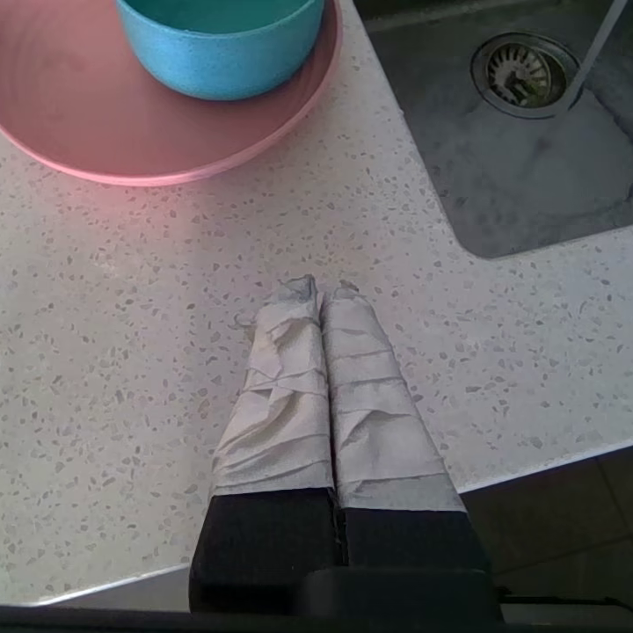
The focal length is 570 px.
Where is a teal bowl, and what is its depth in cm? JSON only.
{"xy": [221, 44], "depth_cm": 26.6}
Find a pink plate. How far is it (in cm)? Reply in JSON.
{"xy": [90, 114], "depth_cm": 31.4}
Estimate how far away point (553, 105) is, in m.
0.32
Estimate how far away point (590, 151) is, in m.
0.31
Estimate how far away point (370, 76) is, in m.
0.33
